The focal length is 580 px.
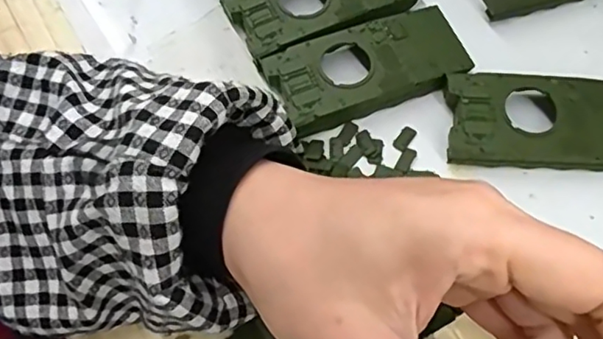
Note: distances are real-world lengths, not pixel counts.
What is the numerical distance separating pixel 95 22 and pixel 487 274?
28.1 centimetres

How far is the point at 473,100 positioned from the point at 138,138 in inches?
6.73

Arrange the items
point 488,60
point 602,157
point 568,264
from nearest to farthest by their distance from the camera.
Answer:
1. point 568,264
2. point 602,157
3. point 488,60

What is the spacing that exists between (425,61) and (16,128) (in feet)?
0.634

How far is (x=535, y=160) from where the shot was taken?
0.906ft

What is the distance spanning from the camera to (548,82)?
28.9 cm

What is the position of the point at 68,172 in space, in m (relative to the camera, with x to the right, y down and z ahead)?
(-0.079, 0.001, 0.201)

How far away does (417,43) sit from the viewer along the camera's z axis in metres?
0.306

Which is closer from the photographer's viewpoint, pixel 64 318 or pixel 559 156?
pixel 64 318

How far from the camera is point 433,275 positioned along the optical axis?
0.515ft

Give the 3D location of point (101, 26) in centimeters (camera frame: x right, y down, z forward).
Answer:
(-11.7, -8.4, 34.4)

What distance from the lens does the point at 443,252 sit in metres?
0.153

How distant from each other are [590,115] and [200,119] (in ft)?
0.656

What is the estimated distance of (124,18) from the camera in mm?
344

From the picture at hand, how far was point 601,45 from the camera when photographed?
1.036 ft

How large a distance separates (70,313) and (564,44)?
0.281 m

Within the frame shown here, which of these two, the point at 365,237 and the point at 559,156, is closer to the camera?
the point at 365,237

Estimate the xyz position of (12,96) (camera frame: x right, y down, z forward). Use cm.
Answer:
(-11.3, -2.9, 23.2)

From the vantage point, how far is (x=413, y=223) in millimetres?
156

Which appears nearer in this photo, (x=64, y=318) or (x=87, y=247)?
(x=87, y=247)

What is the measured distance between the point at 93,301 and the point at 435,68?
0.639 ft

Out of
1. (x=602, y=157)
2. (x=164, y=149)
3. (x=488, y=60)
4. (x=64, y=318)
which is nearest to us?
(x=164, y=149)

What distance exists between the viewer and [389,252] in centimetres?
15.9
